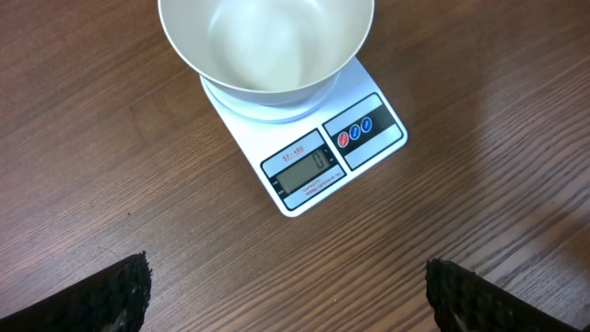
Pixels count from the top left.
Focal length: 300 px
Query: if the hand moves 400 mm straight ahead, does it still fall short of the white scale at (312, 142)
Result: nope
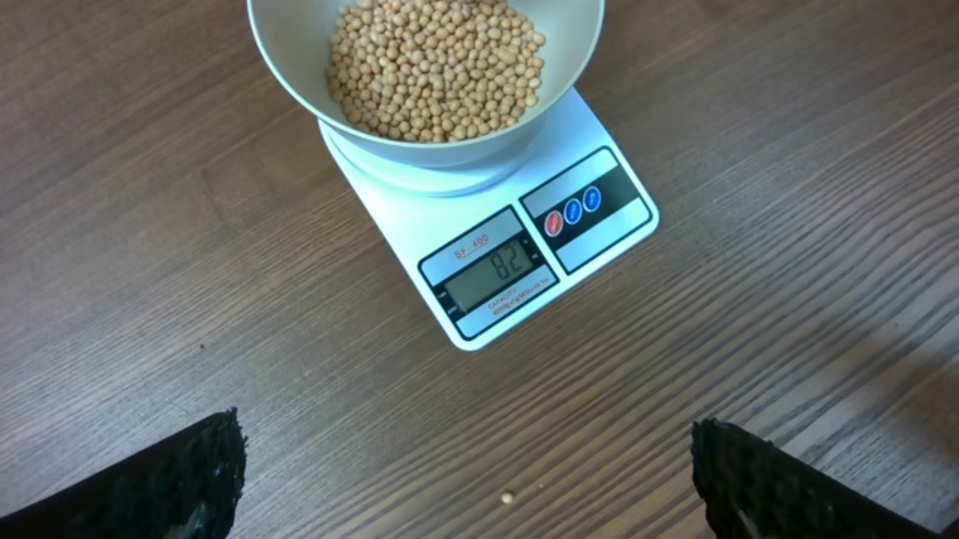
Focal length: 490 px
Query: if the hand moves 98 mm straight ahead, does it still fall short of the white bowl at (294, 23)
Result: yep
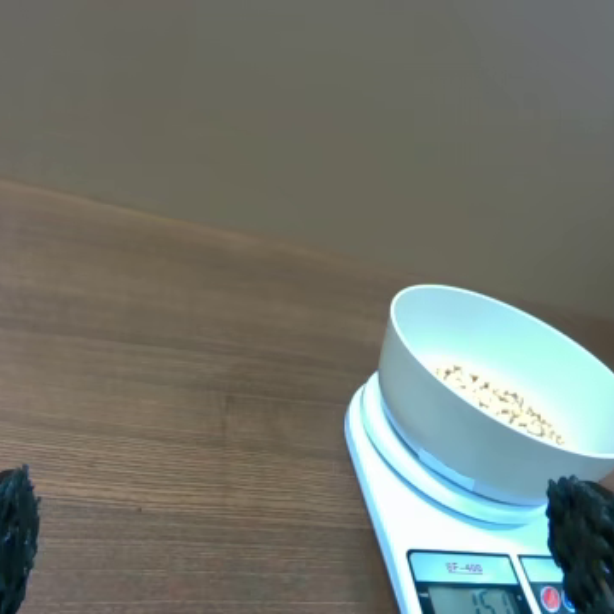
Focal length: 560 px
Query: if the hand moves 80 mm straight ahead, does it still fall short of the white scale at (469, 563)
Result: yep
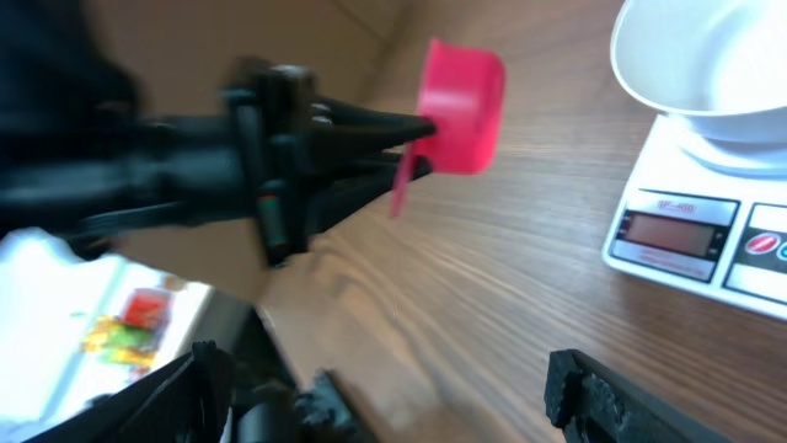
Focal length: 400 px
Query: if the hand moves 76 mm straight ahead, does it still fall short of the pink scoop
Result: yep
